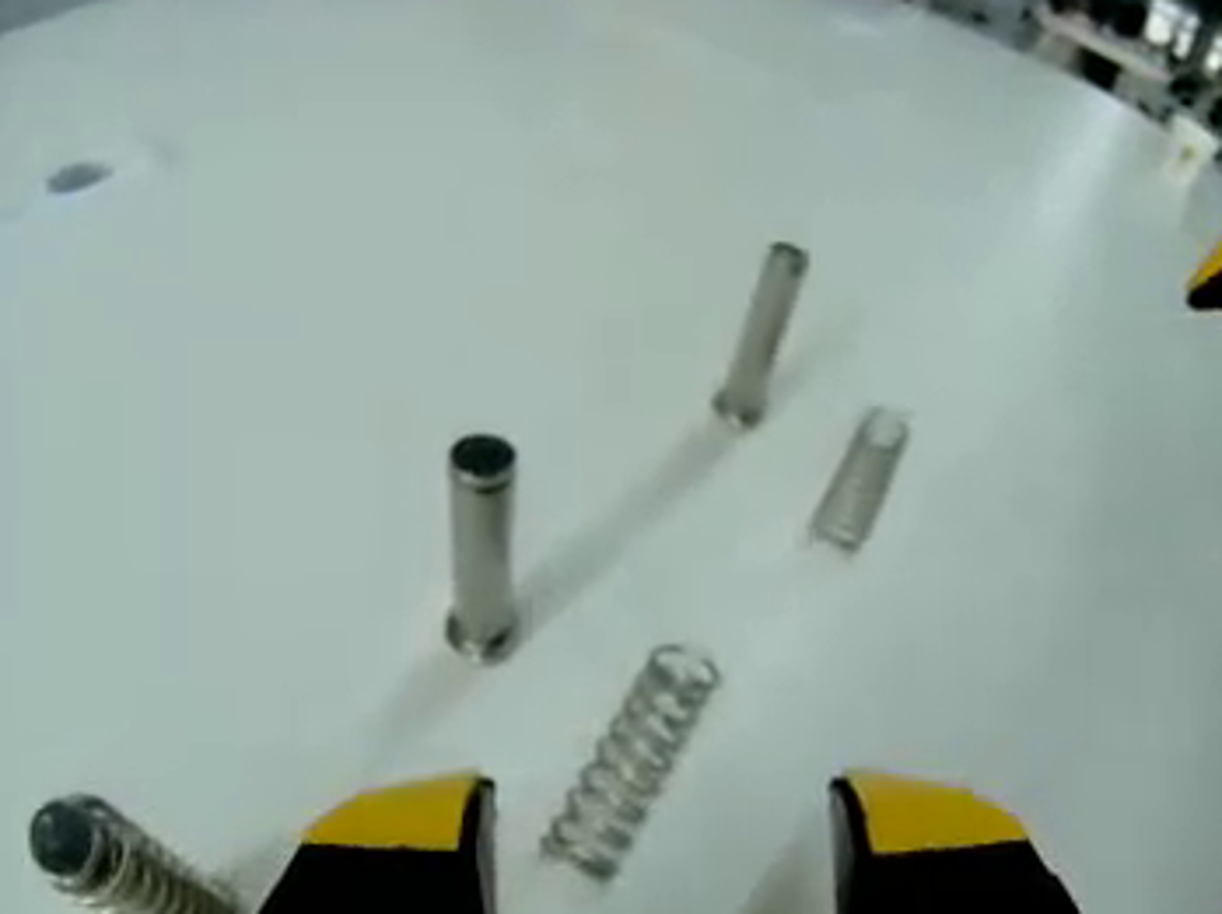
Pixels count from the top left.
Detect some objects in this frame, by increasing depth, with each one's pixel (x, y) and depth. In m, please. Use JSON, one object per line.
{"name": "metal spring", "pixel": [603, 814], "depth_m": 0.134}
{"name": "metal pin", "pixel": [481, 625], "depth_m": 0.148}
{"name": "metal pin", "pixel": [856, 495], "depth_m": 0.203}
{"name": "metal pin", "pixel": [740, 400], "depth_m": 0.222}

